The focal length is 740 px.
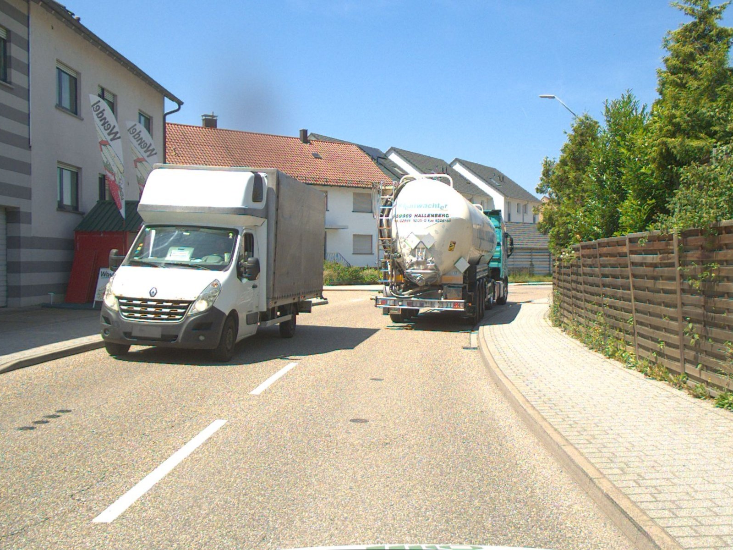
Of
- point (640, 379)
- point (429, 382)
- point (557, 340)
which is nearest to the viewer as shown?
point (640, 379)

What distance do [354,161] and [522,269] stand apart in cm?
1706

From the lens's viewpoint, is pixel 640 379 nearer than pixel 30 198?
Yes

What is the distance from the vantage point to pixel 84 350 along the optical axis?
1206cm

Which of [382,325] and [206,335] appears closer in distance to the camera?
[206,335]

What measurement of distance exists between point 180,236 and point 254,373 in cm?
407

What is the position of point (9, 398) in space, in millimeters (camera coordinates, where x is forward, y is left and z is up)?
(8339, 3965, -1309)

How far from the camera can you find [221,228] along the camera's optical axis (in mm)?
12835

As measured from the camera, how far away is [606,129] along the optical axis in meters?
16.8

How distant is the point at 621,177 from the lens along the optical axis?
1521cm

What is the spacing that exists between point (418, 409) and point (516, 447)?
1912mm

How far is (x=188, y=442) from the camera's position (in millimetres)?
6591

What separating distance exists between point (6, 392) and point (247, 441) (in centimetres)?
355

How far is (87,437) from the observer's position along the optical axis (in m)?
6.66

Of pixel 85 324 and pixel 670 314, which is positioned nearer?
pixel 670 314

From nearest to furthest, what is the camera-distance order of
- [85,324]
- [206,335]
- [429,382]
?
[429,382] < [206,335] < [85,324]

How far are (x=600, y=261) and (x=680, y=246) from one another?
3665 millimetres

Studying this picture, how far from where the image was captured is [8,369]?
980 cm

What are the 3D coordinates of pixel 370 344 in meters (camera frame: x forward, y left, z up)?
(15.20, -0.08, -1.37)

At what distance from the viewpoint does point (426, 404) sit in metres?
8.63

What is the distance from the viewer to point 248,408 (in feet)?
26.5

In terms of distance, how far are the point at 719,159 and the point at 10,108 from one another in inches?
648

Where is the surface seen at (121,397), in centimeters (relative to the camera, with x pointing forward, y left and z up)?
(857, 281, -134)
